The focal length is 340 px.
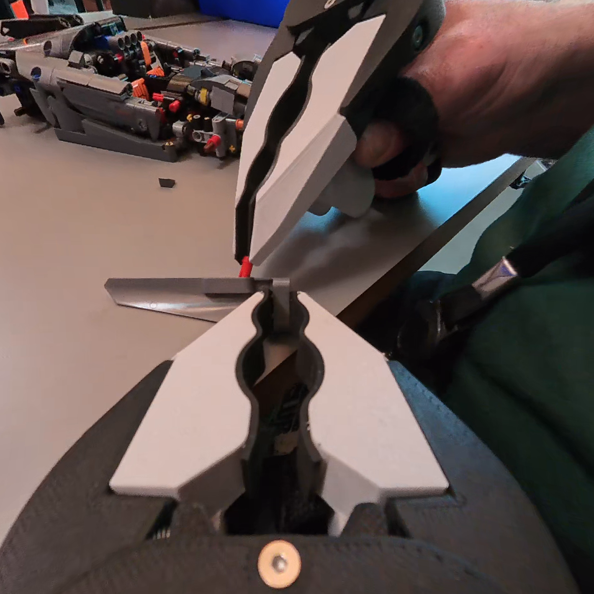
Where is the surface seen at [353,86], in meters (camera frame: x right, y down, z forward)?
(0.020, -0.075, 0.132)

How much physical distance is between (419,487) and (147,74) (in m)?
0.339

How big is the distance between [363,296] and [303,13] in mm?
133

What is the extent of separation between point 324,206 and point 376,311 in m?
0.065

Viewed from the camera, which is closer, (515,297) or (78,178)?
(515,297)

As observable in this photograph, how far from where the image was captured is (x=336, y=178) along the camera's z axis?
0.156 meters

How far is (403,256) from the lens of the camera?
19.5 centimetres

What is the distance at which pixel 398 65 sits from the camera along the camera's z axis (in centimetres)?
13.3

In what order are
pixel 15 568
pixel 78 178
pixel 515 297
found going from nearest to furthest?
pixel 15 568 → pixel 515 297 → pixel 78 178

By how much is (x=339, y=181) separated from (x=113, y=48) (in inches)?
8.81

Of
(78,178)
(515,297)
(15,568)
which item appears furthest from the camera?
(78,178)

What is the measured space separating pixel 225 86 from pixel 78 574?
0.262 meters

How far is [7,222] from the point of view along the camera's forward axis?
7.54 inches

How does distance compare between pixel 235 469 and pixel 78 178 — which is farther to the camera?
pixel 78 178

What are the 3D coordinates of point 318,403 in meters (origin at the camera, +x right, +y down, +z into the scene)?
(0.005, 0.026, 0.079)

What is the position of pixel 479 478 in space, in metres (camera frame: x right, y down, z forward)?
(0.035, 0.035, 0.063)

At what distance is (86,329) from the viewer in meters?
0.142

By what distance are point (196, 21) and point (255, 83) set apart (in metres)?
0.601

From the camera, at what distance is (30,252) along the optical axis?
0.175 meters

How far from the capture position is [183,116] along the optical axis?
26.5 centimetres

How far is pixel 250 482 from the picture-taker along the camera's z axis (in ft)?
0.232

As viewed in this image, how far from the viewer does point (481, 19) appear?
0.550 ft

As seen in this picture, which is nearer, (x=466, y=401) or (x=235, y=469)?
(x=235, y=469)
